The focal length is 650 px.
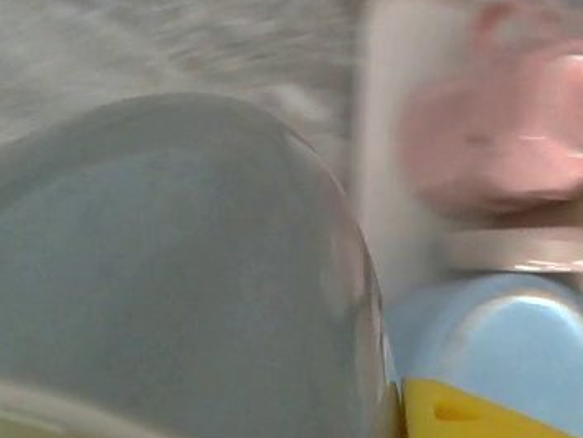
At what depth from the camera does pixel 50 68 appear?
323 millimetres

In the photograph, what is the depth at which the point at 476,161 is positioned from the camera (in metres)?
0.291

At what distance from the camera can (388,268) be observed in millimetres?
353

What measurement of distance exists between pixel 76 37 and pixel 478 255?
22.2 cm

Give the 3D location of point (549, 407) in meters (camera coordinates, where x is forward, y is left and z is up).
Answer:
(0.279, -0.113, -0.083)

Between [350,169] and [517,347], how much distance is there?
132mm

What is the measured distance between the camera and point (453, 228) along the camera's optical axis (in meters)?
0.363

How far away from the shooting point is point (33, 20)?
1.059 feet

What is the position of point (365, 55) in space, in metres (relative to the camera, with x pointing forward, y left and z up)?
(0.358, -0.042, 0.092)

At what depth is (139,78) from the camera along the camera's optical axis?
13.10 inches

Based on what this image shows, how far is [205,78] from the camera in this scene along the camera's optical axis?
1.118ft

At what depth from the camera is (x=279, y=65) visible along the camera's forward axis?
0.352 metres

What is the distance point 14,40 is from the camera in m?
0.320

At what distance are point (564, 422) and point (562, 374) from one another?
0.021m

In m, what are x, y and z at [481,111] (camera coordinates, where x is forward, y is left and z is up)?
(0.279, -0.084, 0.048)

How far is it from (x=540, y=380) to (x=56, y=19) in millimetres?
285

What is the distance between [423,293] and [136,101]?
165mm

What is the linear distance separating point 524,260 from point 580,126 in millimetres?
63
